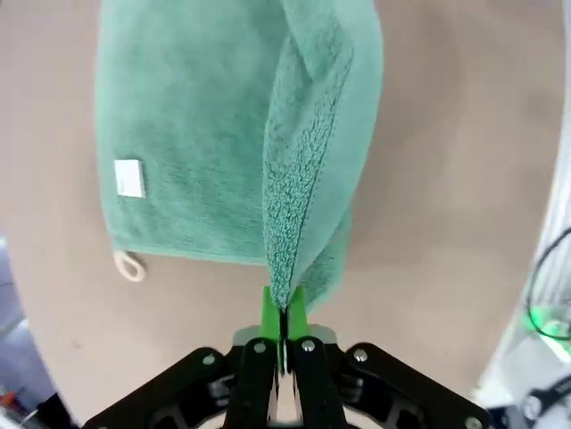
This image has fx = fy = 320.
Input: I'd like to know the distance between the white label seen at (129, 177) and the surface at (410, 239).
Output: approx. 24.1cm
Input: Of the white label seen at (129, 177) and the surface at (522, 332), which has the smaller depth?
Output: the white label seen at (129, 177)
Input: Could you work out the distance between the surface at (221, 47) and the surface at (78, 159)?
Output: approx. 16.8cm
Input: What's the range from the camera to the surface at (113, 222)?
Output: approx. 27.3cm
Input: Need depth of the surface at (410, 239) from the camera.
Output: approx. 24.6cm
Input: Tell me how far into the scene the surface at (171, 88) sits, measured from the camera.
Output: approx. 22.8cm
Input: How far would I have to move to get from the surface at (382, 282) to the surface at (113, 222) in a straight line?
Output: approx. 24.7cm
